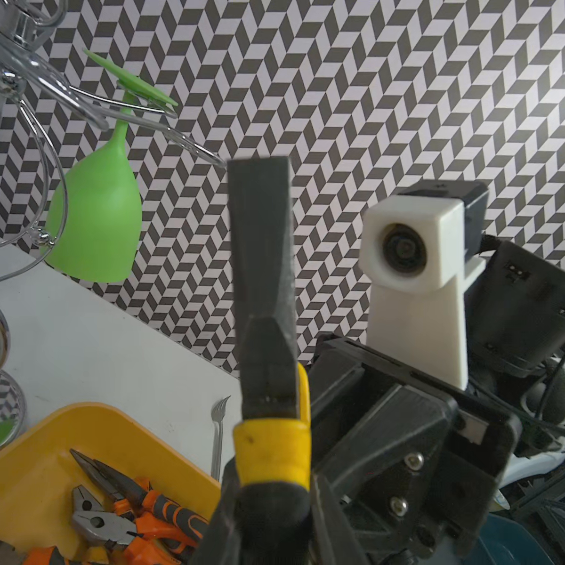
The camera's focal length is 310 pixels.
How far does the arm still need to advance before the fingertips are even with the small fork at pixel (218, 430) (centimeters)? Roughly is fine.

30 centimeters

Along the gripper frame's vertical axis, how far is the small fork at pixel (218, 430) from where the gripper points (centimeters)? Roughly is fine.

31 centimeters down

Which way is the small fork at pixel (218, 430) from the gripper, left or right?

Left

